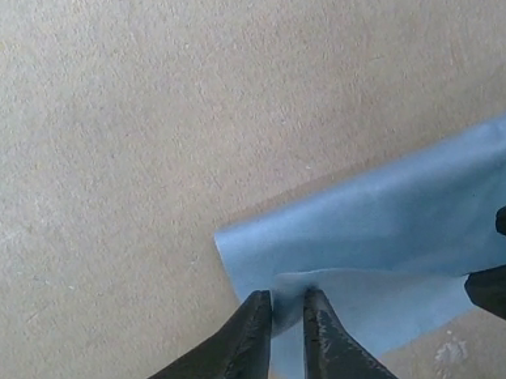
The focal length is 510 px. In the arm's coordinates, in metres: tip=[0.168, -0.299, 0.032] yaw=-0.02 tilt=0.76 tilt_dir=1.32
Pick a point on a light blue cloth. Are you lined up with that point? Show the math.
Light blue cloth: at (391, 241)
Going straight down, the gripper lands at: (279, 290)
Offset right in the picture: about 0.037 m
Offset up in the picture: about 0.015 m
Picture right, in the arm's axes = (cos(yaw), sin(yaw)) = (cos(-0.02), sin(-0.02)) = (1.000, -0.020)
Picture up, in the arm's axes = (-sin(yaw), cos(yaw)) = (0.020, 1.000)
Move = offset right * picture right + offset up * picture up = 0.037 * (1.000, -0.020) + 0.015 * (0.020, 1.000) = (0.037, 0.014) m
Goal = tip + move = (0.168, -0.299) + (0.037, 0.014) = (0.205, -0.285) m
Distance to move = sqrt(0.037^2 + 0.014^2) = 0.040 m
Lined up (within 0.02 m)? 0.040 >= 0.02, so no
